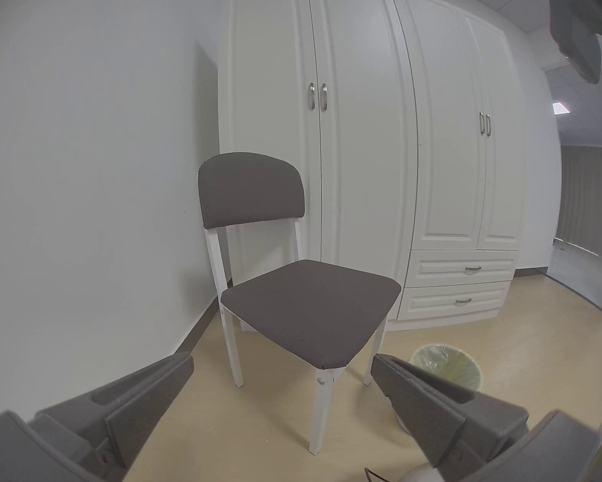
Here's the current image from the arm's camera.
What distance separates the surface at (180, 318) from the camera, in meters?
0.734
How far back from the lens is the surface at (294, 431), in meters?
0.458
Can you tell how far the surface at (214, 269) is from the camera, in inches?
19.7
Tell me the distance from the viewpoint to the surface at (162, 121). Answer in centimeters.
63.2
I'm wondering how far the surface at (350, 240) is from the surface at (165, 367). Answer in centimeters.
80.3
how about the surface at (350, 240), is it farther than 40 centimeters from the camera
yes
